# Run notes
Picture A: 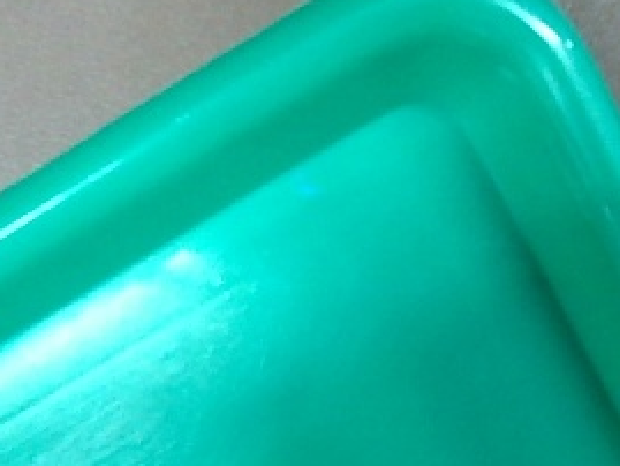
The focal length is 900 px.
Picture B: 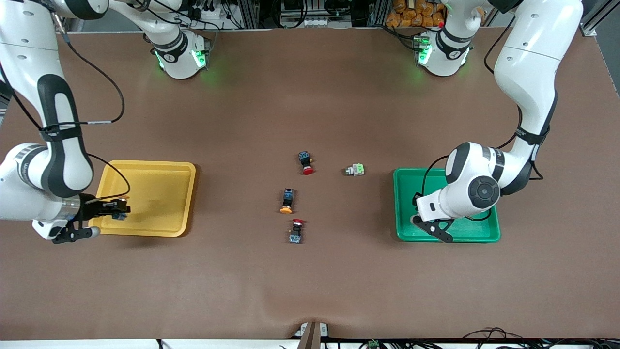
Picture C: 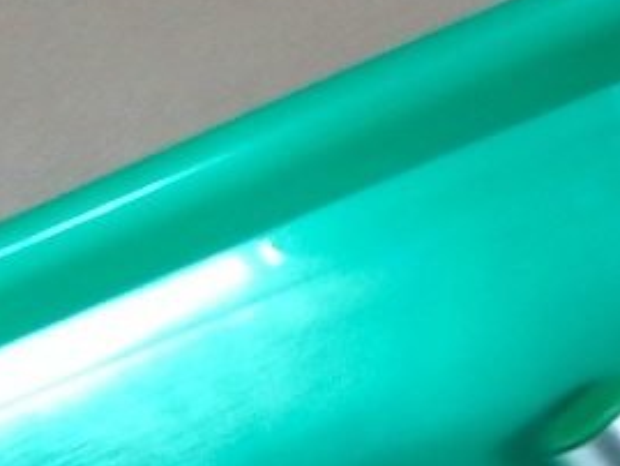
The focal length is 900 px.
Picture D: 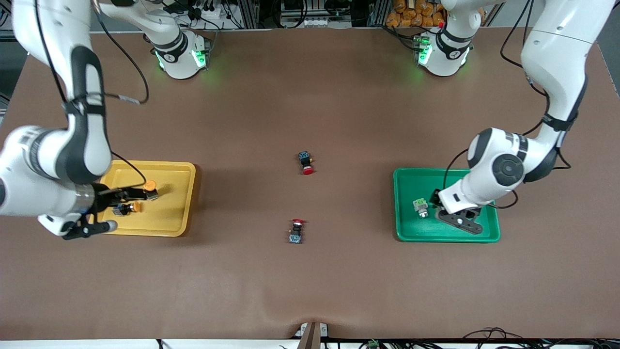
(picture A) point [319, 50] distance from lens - 0.146 m.
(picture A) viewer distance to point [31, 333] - 0.179 m.
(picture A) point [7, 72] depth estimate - 0.176 m.
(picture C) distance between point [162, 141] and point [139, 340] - 0.044 m.
